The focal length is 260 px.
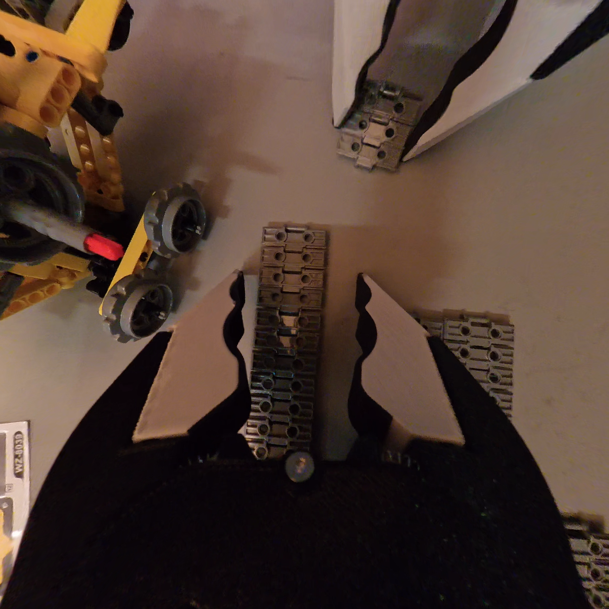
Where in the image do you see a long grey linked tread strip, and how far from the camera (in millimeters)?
(290, 329), 146 millimeters

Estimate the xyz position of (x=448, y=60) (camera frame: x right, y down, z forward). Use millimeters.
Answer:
(92, -156, 163)

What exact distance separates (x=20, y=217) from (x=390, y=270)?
153 millimetres

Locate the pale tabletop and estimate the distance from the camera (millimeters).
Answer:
(494, 247), 153 millimeters

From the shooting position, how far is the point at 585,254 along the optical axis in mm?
150

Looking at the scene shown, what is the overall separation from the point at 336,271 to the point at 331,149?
0.256 feet

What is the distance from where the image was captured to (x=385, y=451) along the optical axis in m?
0.067

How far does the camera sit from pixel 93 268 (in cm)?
13.9

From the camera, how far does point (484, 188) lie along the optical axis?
15.6 cm

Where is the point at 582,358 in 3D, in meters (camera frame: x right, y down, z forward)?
(0.158, 0.031, 0.146)

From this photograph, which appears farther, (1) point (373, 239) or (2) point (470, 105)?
(1) point (373, 239)

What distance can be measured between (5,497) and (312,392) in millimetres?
186

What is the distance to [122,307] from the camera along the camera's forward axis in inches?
4.60

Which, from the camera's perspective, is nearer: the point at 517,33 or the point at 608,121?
the point at 517,33

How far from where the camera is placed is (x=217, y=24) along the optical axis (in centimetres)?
17.0

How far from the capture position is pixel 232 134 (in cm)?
16.3

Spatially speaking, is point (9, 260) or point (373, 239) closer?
point (9, 260)

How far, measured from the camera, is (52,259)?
0.119 meters
